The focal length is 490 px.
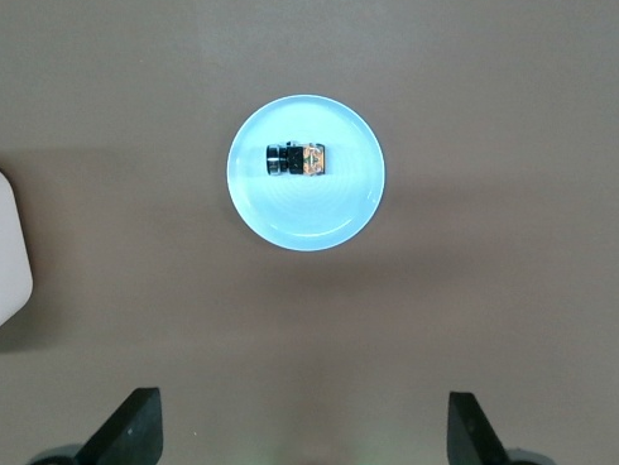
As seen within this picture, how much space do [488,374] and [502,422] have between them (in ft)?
0.269

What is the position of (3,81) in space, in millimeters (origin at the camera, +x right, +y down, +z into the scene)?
(-351, -174, 579)

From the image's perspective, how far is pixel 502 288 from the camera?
2.040ft

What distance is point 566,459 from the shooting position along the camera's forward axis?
0.688 metres

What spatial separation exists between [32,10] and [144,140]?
0.182 metres

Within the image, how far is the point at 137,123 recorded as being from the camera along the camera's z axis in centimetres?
58.5

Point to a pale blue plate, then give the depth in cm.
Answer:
[312,217], 60.4 cm

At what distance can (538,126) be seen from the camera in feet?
1.854

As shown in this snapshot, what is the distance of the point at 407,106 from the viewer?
566mm

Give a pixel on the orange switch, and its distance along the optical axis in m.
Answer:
(297, 158), 0.561 m

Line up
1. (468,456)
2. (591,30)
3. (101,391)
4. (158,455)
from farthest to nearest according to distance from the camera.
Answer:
(101,391) → (591,30) → (158,455) → (468,456)

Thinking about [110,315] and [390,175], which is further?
[110,315]

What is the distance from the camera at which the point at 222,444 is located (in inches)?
27.60

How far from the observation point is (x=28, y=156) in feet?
1.974

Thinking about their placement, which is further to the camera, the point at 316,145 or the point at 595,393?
the point at 595,393

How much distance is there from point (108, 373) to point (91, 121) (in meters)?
0.333

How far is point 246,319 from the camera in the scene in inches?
25.49

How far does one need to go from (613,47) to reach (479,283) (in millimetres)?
322

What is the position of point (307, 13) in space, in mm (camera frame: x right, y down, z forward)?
(-2, -246, 544)
